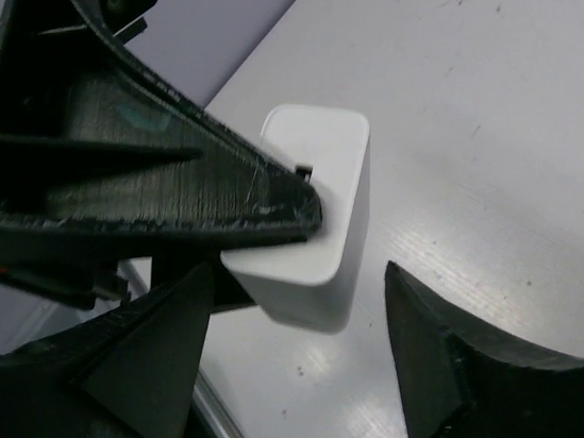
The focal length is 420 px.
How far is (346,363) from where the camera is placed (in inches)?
15.29

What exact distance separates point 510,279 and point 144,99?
1.094ft

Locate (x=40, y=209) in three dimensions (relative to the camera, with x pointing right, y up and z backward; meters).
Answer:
(-0.064, 0.002, -0.108)

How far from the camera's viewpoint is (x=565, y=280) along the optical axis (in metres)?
0.325

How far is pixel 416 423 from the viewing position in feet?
0.332

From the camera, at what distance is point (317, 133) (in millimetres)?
118

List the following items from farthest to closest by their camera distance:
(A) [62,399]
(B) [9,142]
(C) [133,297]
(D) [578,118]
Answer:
(C) [133,297] → (D) [578,118] → (B) [9,142] → (A) [62,399]

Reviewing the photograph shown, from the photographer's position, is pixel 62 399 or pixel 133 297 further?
pixel 133 297

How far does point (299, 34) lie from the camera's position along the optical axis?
1.976 feet

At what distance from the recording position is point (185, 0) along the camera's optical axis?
55.4 centimetres

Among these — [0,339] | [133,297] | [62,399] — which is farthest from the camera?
[0,339]

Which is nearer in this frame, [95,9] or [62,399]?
[62,399]

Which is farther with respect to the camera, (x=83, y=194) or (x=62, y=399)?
(x=83, y=194)

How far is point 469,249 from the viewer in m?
0.372

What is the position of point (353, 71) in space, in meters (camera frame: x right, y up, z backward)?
(0.078, 0.186, -0.524)

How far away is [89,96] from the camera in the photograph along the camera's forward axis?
119 millimetres

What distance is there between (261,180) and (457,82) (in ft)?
1.354

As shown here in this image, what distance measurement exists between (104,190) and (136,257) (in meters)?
0.019

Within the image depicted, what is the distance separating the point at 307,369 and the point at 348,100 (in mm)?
315

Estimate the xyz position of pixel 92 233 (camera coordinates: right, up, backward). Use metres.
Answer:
(-0.045, -0.003, -0.095)

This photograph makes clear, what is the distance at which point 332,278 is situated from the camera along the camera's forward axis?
103 millimetres

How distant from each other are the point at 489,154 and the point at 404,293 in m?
0.335

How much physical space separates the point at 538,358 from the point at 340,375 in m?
0.343
